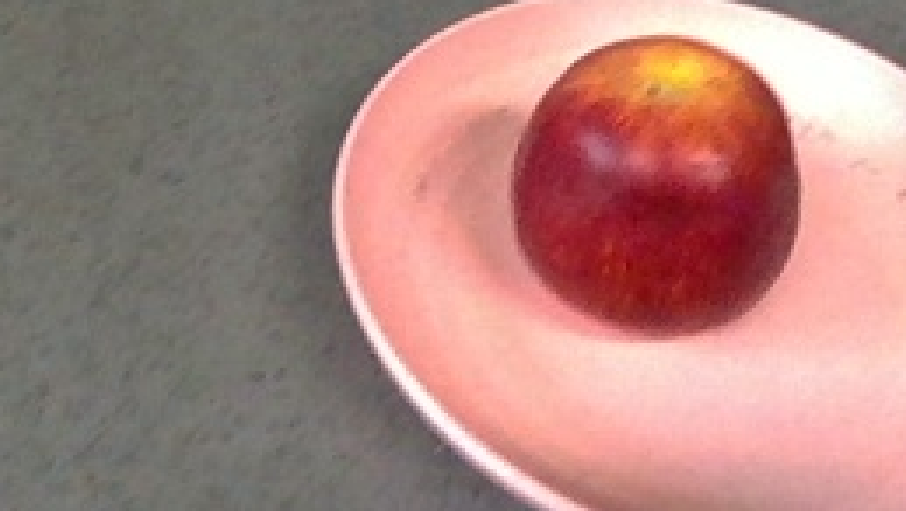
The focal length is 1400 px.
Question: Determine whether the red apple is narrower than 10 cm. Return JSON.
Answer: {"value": true}

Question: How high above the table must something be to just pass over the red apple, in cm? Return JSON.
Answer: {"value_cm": 7.2}

